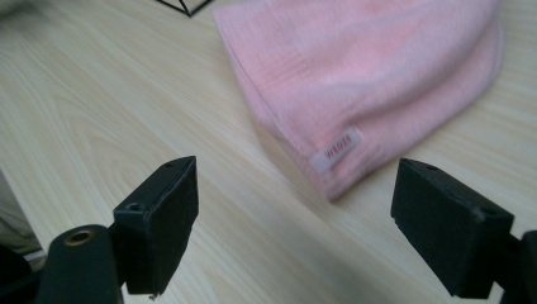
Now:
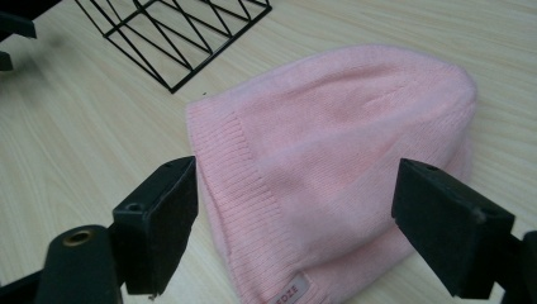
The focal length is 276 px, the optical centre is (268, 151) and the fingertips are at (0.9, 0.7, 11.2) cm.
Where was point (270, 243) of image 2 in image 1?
[318, 102]
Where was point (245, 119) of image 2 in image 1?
[278, 11]
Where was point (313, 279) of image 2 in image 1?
[364, 132]
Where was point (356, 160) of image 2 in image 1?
[395, 34]
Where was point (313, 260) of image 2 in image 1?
[368, 108]
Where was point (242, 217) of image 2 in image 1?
[283, 93]
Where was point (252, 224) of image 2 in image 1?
[295, 96]
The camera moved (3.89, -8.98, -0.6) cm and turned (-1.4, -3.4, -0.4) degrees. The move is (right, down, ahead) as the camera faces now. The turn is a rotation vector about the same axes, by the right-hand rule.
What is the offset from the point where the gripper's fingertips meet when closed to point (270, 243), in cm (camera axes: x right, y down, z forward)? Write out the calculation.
Match in image 1: (318, 102)
Lens distortion: small
Without the rotation = (318, 102) rotated by (1.4, 3.4, 0.4) degrees = (336, 95)
Shift in y = 95 - 243 = -148 px
Pixels from centre = 95 - 151 = -56 px
Depth = (focal length * move down - pixels from centre * move ahead) / shift = (276 * (-8.98) - (-56) * (-0.6)) / (-148) = (-2478.48 - 33.6) / (-148) = -2512.08 / (-148) = 17.0 cm
Right of the camera = (x - centre x) * depth / focal length = (270 - 268) * 17.0 / 276 = 0.1 cm
Down from the camera = (y - centre y) * depth / focal length = (243 - 151) * 17.0 / 276 = 5.7 cm
Offset = (right, down, depth) - fingertips = (0.1, 5.7, 17.0) - (0.9, 0.7, 11.2) = (-0.8, 5.0, 5.8) cm
Between the fingers? no
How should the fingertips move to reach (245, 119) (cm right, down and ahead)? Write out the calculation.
Match in image 1: (278, 11)
Lens distortion: small
Without the rotation = (278, 11) rotated by (1.4, 3.4, 0.4) degrees = (296, 2)
Shift in y = 2 - 119 = -117 px
Pixels from centre = 2 - 151 = -149 px
Depth = (focal length * move down - pixels from centre * move ahead) / shift = (276 * (-8.98) - (-149) * (-0.6)) / (-117) = (-2478.48 - 89.4) / (-117) = -2567.88 / (-117) = 21.9 cm
Right of the camera = (x - centre x) * depth / focal length = (245 - 268) * 21.9 / 276 = -1.8 cm
Down from the camera = (y - centre y) * depth / focal length = (119 - 151) * 21.9 / 276 = -2.5 cm
Offset = (right, down, depth) - fingertips = (-1.8, -2.5, 21.9) - (0.9, 0.7, 11.2) = (-2.7, -3.2, 10.7) cm
Between the fingers? no
